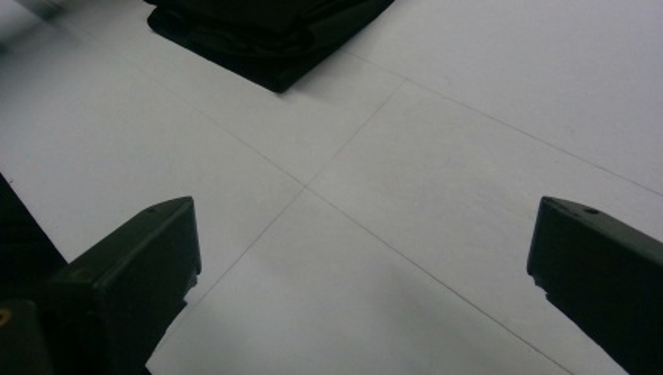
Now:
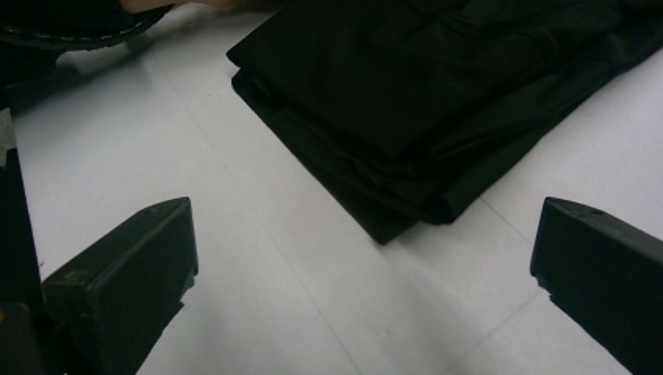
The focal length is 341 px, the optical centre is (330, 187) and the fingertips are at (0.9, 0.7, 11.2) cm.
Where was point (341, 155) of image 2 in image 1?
[243, 46]
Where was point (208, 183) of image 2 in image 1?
[145, 94]
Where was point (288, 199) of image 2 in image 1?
[210, 87]
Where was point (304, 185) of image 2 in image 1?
[220, 75]
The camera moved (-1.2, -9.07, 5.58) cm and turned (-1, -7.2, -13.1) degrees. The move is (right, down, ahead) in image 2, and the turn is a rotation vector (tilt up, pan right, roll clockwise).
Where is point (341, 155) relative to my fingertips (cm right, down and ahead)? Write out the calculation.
In image 1: (243, 46)
Lens distortion: small
With the camera's turn undone = (243, 46) rotated by (1, 7.2, 13.1) degrees = (321, 31)
Disparity in y = 31 − 155 = -124 px
Pixels from centre = 31 − 187 = -156 px
Depth = (focal length × move down − pixels from centre × move ahead) / disparity = (341 × (-9.07) − (-156) × 5.58) / (-124) = (-3092.87 − (-870.48)) / (-124) = -2222.39 / (-124) = 17.9 cm
Right of the camera = (x − centre x) × depth / focal length = (341 − 330) × 17.9 / 341 = 0.6 cm
Down from the camera = (y − centre y) × depth / focal length = (155 − 187) × 17.9 / 341 = -1.7 cm
Offset = (right, down, depth) − fingertips = (0.6, -1.7, 17.9) − (0.9, 0.7, 11.2) = (-0.3, -2.4, 6.7) cm
Between the fingers? no
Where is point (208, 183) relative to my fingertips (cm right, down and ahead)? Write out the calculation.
In image 1: (145, 94)
Lens distortion: small
With the camera's turn undone = (145, 94) rotated by (1, 7.2, 13.1) degrees = (221, 60)
Disparity in y = 60 − 183 = -123 px
Pixels from centre = 60 − 187 = -127 px
Depth = (focal length × move down − pixels from centre × move ahead) / disparity = (341 × (-9.07) − (-127) × 5.58) / (-123) = (-3092.87 − (-708.66)) / (-123) = -2384.21 / (-123) = 19.4 cm
Right of the camera = (x − centre x) × depth / focal length = (208 − 330) × 19.4 / 341 = -6.9 cm
Down from the camera = (y − centre y) × depth / focal length = (183 − 187) × 19.4 / 341 = -0.2 cm
Offset = (right, down, depth) − fingertips = (-6.9, -0.2, 19.4) − (0.9, 0.7, 11.2) = (-7.8, -0.9, 8.2) cm
Between the fingers? no
